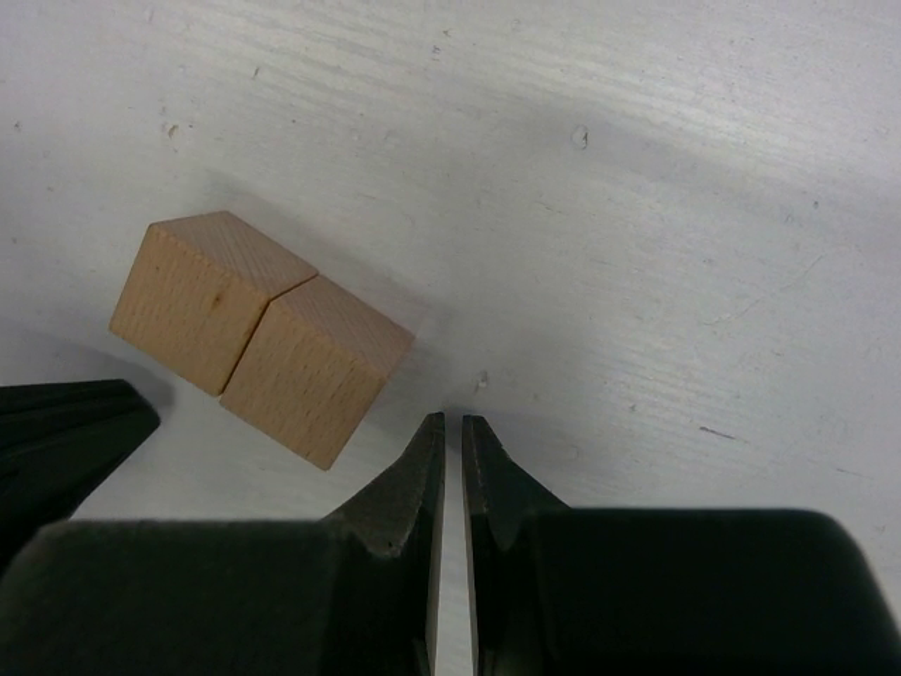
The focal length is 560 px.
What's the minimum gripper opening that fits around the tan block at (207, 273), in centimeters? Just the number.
2.9
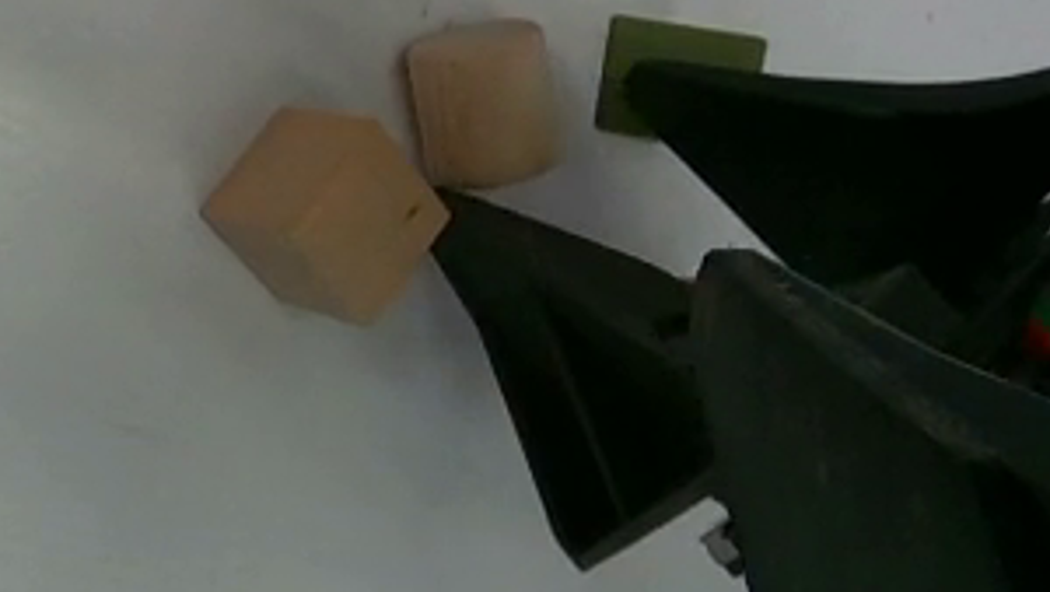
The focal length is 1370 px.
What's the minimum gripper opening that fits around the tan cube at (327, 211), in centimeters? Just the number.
4.1
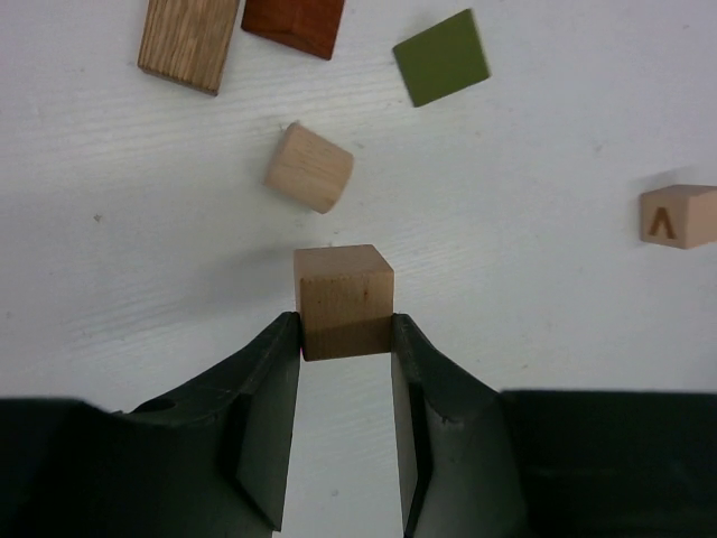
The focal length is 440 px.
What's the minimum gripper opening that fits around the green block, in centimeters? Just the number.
3.6
